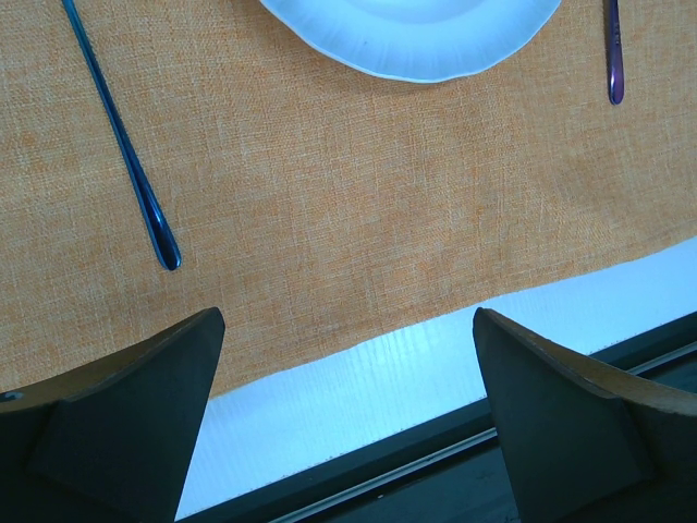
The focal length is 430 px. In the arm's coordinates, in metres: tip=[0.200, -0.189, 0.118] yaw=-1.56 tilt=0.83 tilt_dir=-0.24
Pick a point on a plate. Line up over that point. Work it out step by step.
Plate: at (410, 40)
Where the gripper would land: (302, 281)
Offset right in the picture ≈ 0.052 m
Offset up in the picture ≈ 0.127 m
Picture right, in the arm's axes = (cos(yaw), sin(yaw)) = (cos(-1.56), sin(-1.56)) = (0.011, -1.000)
Picture up, in the arm's axes = (-sin(yaw), cos(yaw)) = (1.000, 0.011)
Move = offset right × picture right + offset up × picture up = 0.052 × (0.011, -1.000) + 0.127 × (1.000, 0.011) = (0.128, -0.051) m
New position = tip + move = (0.200, -0.189) + (0.128, -0.051) = (0.328, -0.240) m
Distance to move = √(0.128² + (-0.051)²) = 0.138 m
Already lined up (within 0.02 m)? 0.138 ≥ 0.02, so no
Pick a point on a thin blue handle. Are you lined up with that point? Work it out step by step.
Thin blue handle: at (163, 240)
Where the gripper would land: (302, 281)
Offset right in the picture ≈ -0.075 m
Offset up in the picture ≈ 0.025 m
Picture right, in the arm's axes = (cos(yaw), sin(yaw)) = (cos(-1.56), sin(-1.56)) = (0.011, -1.000)
Picture up, in the arm's axes = (-sin(yaw), cos(yaw)) = (1.000, 0.011)
Move = offset right × picture right + offset up × picture up = -0.075 × (0.011, -1.000) + 0.025 × (1.000, 0.011) = (0.024, 0.075) m
New position = tip + move = (0.200, -0.189) + (0.024, 0.075) = (0.224, -0.114) m
Distance to move = √(0.024² + 0.075²) = 0.079 m
Lined up (within 0.02 m)? 0.079 ≥ 0.02, so no
